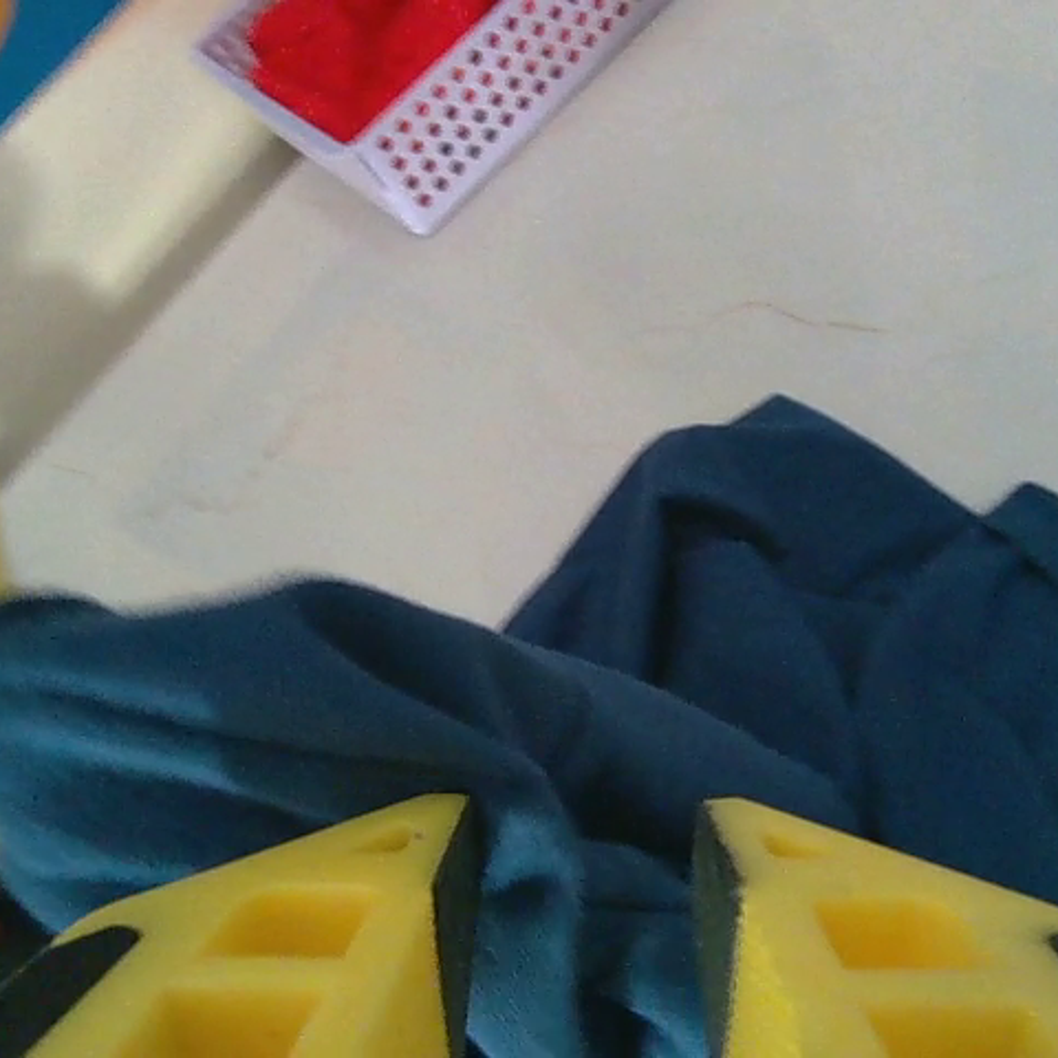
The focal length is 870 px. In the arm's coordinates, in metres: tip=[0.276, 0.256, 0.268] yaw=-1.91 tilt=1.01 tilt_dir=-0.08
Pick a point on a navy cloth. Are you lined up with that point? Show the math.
Navy cloth: at (1023, 695)
Where the gripper would land, going straight down: (587, 838)
Offset right in the picture ≈ 0.069 m
Offset up in the picture ≈ 0.073 m
Picture right, in the arm's axes = (cos(yaw), sin(yaw)) = (cos(-1.91), sin(-1.91)) = (-0.333, -0.943)
Picture up, in the arm's axes = (-sin(yaw), cos(yaw)) = (0.943, -0.333)
Move = offset right · picture right + offset up · picture up = 0.069 · (-0.333, -0.943) + 0.073 · (0.943, -0.333) = (0.046, -0.089) m
New position = tip + move = (0.276, 0.256) + (0.046, -0.089) = (0.322, 0.167) m
Distance to move = √(0.046² + (-0.089)²) = 0.100 m
Lined up (within 0.02 m)? 0.100 ≥ 0.02, so no
